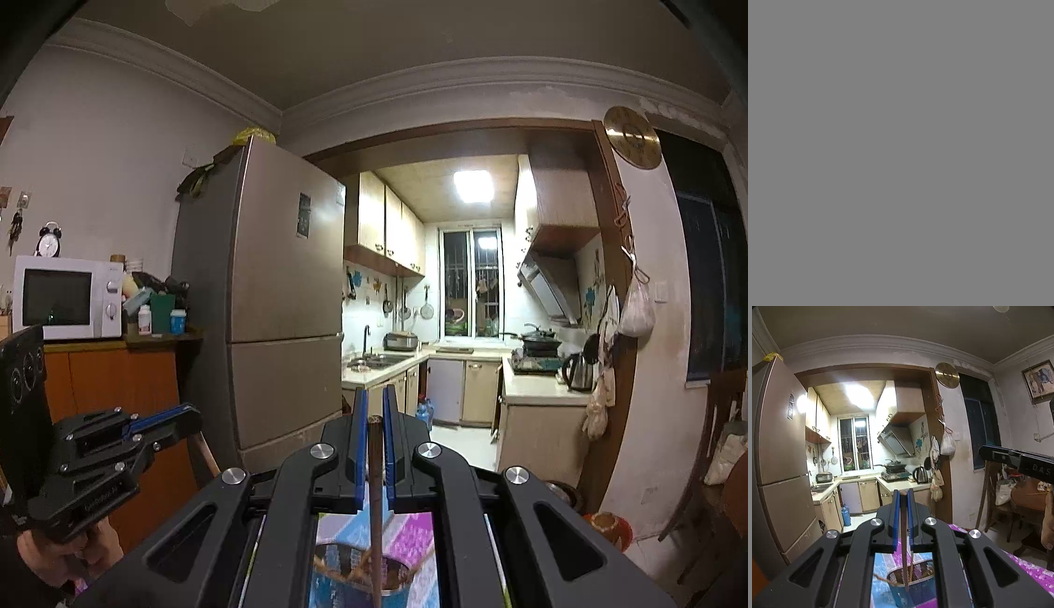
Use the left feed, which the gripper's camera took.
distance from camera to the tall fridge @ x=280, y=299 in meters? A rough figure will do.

0.9 metres.

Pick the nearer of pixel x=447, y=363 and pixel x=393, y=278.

Pixel x=447, y=363.

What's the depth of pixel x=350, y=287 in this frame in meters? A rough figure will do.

2.6 metres.

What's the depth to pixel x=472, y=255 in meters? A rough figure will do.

3.3 metres.

